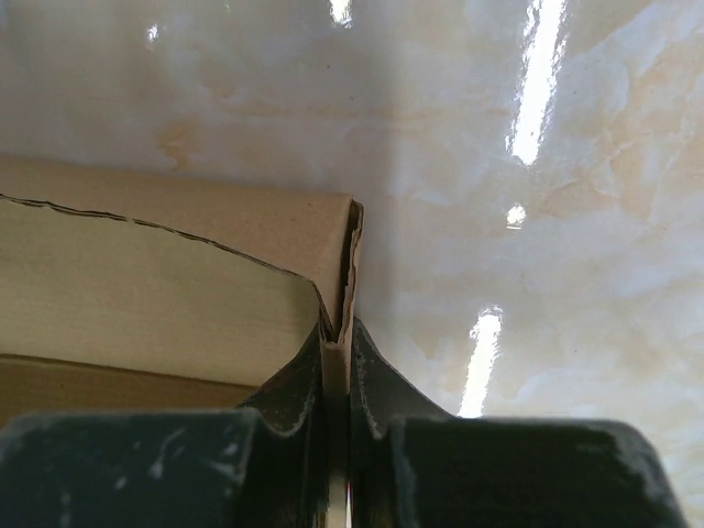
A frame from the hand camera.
What is the true 3D distance from the surface at 450,244 to the surface at 266,23?
Answer: 0.076 m
Judging from the image, how far is the surface at 169,322 from the surface at 218,267?
Answer: 0.033 m
When you look at this photo, can you tell me which of the two, the surface at 218,267 or the surface at 266,23, is positioned farther away from the camera that took it?
Answer: the surface at 218,267
Measure how far the surface at 174,58 and the surface at 605,267 are from each other.
Answer: 0.133 m
What's the depth to the surface at 450,244?
Answer: 0.129 m
Is the surface at 605,267 more remote from the camera than the surface at 174,58? Reply YES or NO.
Answer: YES
Less than 0.069 m between the lens and the surface at 169,322? Reply YES or NO.
Answer: NO
What depth would a depth sensor at the camera report for the surface at 56,378?
Answer: 0.167 m
